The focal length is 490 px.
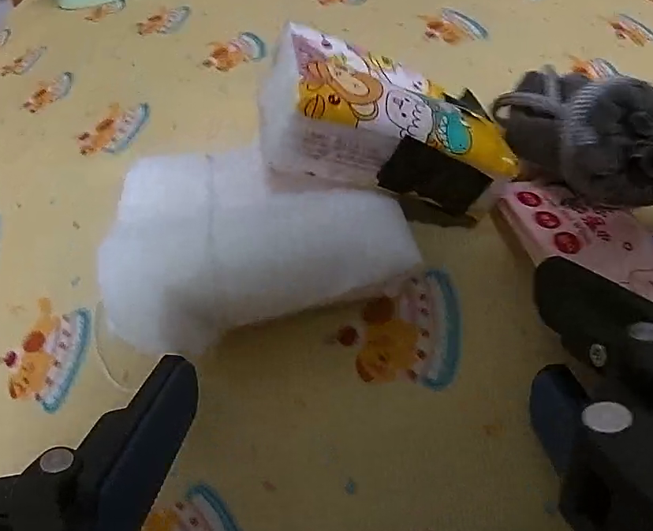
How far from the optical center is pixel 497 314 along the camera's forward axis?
0.135 metres

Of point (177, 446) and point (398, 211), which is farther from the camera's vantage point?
point (398, 211)

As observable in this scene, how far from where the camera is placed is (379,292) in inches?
5.44

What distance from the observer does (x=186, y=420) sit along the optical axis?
10.6cm

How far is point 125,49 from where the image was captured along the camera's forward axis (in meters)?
0.259

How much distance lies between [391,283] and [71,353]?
0.105 metres

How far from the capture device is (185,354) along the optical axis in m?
0.126

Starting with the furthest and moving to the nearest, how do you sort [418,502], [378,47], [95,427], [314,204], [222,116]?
[378,47]
[222,116]
[314,204]
[418,502]
[95,427]

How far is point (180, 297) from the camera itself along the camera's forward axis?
0.119 metres

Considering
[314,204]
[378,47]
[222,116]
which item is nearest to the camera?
[314,204]

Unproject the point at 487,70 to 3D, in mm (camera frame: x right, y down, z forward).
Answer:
(75, -91, 206)

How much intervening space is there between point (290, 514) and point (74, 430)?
69 mm

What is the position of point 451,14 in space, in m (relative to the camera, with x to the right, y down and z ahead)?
(0.069, -0.141, 0.242)

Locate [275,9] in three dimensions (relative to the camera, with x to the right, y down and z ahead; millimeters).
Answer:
(-33, -154, 264)

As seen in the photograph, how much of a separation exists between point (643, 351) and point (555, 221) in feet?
0.216

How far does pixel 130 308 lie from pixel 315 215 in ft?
0.179

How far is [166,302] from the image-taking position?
0.119 meters

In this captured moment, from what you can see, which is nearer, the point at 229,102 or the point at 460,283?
the point at 460,283

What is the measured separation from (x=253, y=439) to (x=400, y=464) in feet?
0.126

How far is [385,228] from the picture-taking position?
0.417 feet

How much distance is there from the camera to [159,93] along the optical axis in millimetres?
222

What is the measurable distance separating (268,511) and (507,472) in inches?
2.38
